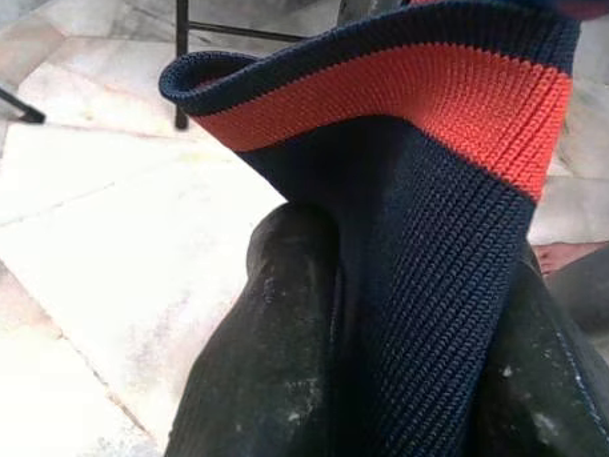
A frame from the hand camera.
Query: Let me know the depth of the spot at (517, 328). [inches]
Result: Somewhere near 2.3in.
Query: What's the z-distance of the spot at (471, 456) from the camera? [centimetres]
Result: It's 5.9cm away.
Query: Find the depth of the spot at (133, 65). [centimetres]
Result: 103.7cm from the camera.
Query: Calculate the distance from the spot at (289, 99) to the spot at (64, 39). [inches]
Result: Roughly 45.4in in a straight line.
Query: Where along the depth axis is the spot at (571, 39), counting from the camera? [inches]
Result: 2.2in.
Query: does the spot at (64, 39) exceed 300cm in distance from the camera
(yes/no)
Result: No
